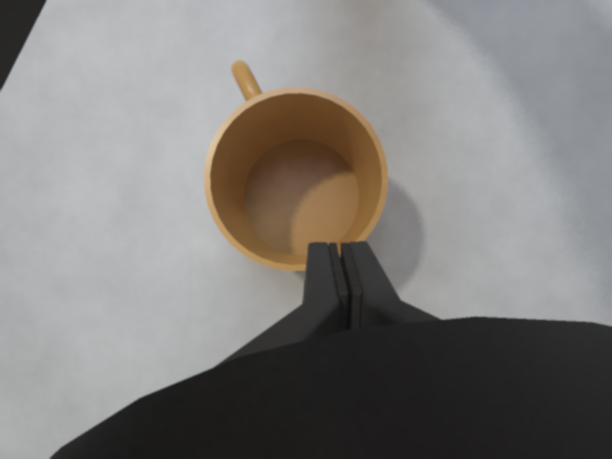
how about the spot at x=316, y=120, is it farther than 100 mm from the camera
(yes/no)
yes
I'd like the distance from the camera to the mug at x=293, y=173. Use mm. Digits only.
300
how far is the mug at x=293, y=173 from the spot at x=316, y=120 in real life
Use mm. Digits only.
60
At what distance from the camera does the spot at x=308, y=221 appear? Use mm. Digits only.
299
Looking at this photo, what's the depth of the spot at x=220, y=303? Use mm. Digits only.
304
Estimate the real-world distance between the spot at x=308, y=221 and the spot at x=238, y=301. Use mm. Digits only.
78
